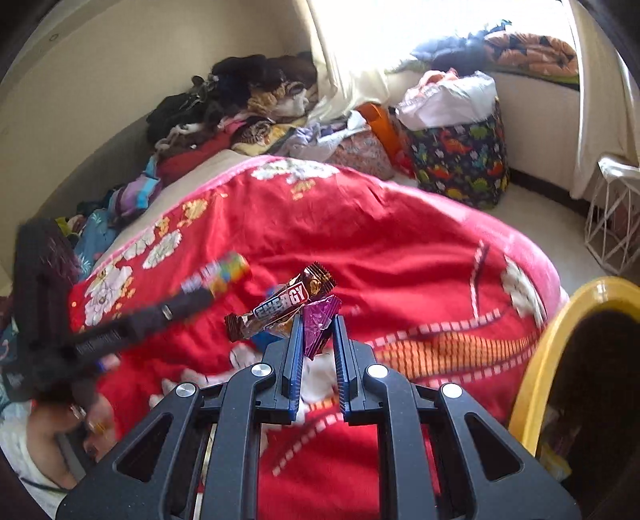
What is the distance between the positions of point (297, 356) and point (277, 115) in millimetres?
1730

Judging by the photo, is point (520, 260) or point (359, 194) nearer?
point (520, 260)

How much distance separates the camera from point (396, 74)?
3.851ft

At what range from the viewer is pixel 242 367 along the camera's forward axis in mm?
184

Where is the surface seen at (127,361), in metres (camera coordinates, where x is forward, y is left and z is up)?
(0.231, 0.252, -0.130)

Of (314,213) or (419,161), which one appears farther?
(419,161)

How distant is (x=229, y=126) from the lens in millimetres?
1380

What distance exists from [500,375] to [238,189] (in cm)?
56.7

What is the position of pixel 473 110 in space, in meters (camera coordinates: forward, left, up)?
(0.676, -0.605, 0.593)

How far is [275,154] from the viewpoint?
1.464 m

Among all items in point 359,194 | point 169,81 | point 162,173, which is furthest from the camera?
point 169,81

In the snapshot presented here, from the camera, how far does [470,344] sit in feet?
0.500

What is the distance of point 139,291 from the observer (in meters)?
0.349

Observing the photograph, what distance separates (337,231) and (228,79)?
1.628 metres

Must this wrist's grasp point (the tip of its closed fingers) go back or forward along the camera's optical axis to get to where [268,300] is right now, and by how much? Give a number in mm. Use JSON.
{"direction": "forward", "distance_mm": 27}

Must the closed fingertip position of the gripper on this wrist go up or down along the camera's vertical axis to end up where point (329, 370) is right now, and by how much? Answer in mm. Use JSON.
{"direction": "down", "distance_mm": 41}

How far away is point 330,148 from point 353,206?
3.323 feet

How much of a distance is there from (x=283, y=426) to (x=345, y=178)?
0.333 m

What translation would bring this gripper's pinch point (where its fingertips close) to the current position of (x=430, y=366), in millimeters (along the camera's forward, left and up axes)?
(22, -78, -37)

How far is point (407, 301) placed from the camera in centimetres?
19.5

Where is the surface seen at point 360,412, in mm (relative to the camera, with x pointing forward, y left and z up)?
(65, -13, -47)

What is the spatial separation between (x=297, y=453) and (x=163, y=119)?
1.930 meters

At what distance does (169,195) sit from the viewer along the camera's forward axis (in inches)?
39.58

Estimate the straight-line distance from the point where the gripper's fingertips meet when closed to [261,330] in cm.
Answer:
4.6

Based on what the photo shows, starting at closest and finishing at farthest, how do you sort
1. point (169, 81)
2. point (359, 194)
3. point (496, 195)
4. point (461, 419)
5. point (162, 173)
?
point (461, 419) < point (359, 194) < point (496, 195) < point (162, 173) < point (169, 81)

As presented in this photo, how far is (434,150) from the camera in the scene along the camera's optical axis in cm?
91.4
